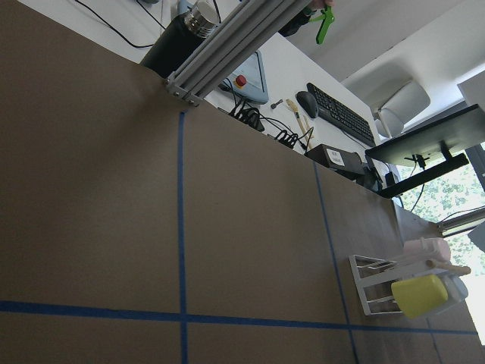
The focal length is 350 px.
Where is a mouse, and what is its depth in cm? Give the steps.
Position in the image: (305, 98)
Opposite edges: (299, 91), (317, 113)
Apparent span = sqrt((317 - 299)**2 + (113 - 91)**2) = 28 px
Physical span ~ 9.8 cm
Depth = focal length * physical span / apparent span = 350 * 9.8 / 28 = 122.5 cm
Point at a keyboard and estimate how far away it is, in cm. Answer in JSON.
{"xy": [332, 110], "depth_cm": 136.3}
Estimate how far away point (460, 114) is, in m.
0.914
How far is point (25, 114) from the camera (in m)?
0.427
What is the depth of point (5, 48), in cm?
44.4
